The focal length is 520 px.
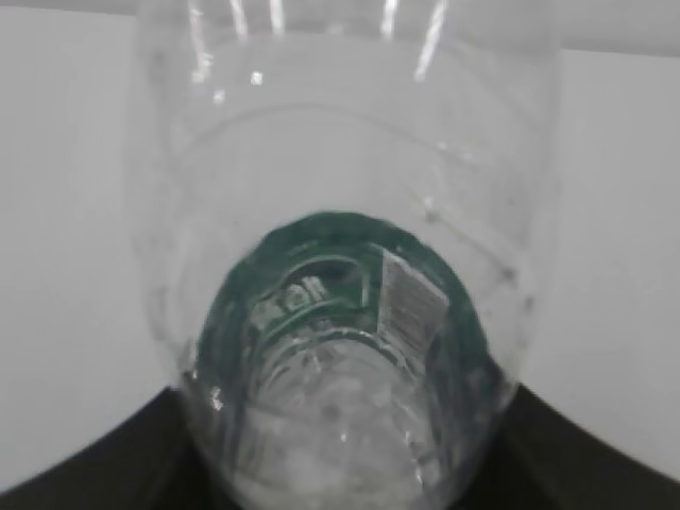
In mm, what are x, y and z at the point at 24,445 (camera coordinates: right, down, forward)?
(-106, 70, 175)

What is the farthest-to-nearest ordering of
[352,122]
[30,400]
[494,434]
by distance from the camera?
[352,122], [30,400], [494,434]

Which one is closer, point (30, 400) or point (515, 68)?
point (30, 400)

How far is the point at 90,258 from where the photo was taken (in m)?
0.24

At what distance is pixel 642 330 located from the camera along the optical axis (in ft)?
0.70

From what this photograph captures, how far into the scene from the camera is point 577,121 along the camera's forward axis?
1.072 ft

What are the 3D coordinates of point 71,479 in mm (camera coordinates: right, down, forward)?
(-33, 30, 64)

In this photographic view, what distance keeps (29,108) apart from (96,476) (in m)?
0.33

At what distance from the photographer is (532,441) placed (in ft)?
0.24

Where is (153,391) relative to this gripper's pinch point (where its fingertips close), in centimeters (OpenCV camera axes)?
(-6.7, 3.1, 6.9)

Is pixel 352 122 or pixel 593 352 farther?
pixel 352 122

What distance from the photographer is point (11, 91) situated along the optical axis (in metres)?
0.34

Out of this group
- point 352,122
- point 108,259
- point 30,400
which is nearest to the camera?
point 30,400

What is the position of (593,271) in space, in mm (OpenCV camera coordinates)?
(113, 16, 236)

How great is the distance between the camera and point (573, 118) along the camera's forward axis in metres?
0.33

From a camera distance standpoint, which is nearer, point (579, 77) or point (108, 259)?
point (108, 259)

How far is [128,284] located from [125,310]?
1.5 centimetres

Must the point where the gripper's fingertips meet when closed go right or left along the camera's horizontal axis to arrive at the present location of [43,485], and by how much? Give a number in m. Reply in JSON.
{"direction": "left", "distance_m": 0.035}

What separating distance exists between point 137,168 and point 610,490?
0.880ft

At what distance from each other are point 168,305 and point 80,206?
0.09m

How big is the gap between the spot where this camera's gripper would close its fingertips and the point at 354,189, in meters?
0.16

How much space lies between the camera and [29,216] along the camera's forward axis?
0.843 feet

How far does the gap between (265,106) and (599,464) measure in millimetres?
290

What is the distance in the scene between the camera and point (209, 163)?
28.1 cm

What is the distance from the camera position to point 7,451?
0.17 meters

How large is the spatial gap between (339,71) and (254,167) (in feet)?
0.39

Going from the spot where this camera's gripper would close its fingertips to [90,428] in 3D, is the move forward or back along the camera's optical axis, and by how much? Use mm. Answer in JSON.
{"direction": "forward", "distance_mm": 59}
